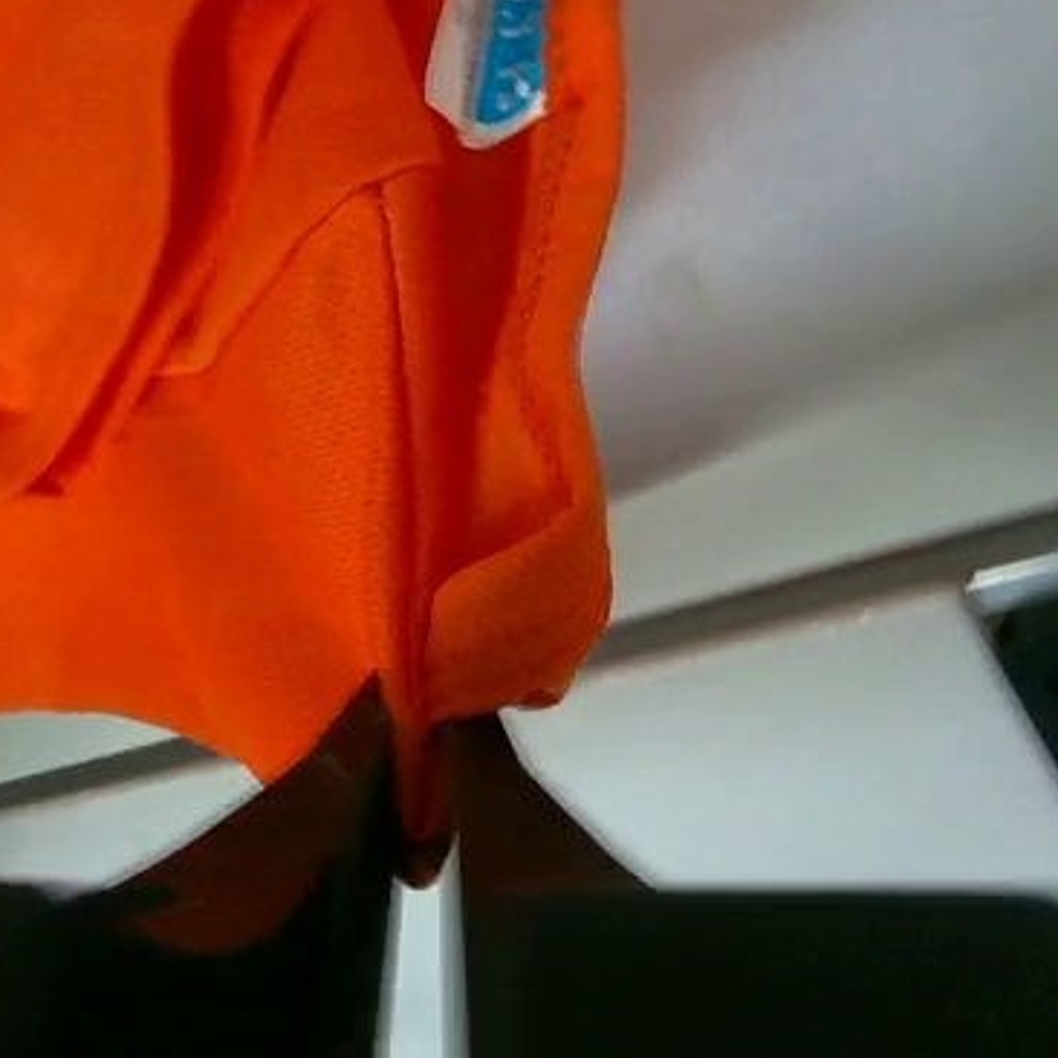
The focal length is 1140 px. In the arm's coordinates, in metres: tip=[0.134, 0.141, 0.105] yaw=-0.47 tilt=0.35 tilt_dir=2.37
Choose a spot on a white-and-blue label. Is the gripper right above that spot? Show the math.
White-and-blue label: at (489, 44)
Going straight down, the gripper lands at: (614, 313)
Error right in the picture ~ -0.014 m
Error up in the picture ~ 0.059 m
Picture right, in the arm's axes = (cos(yaw), sin(yaw)) = (cos(-0.47), sin(-0.47)) = (0.892, -0.453)
Picture up, in the arm's axes = (-sin(yaw), cos(yaw)) = (0.453, 0.892)
Move = error right * picture right + error up * picture up = -0.014 * (0.892, -0.453) + 0.059 * (0.453, 0.892) = (0.014, 0.059) m
Goal = tip + move = (0.134, 0.141) + (0.014, 0.059) = (0.148, 0.200) m
Length of the move = sqrt(0.014**2 + 0.059**2) = 0.061 m
Lined up (within 0.02 m)? 0.061 >= 0.02, so no
